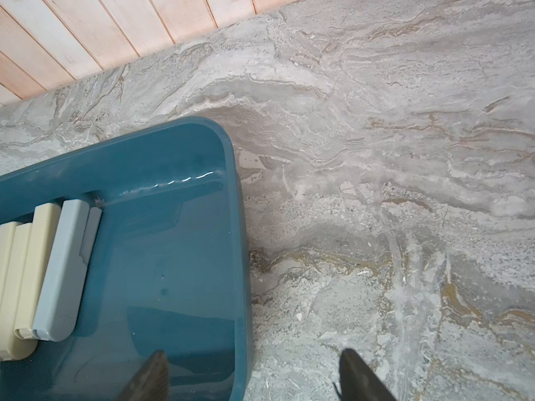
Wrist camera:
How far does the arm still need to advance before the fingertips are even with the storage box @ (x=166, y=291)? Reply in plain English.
157 mm or so.

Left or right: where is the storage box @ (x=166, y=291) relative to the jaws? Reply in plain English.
I'm going with left.

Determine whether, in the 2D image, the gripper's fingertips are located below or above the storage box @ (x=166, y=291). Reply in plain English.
The gripper's fingertips appear below the storage box @ (x=166, y=291) in the 2D image.

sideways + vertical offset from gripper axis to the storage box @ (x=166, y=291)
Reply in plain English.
Move 95 mm left and 111 mm down.

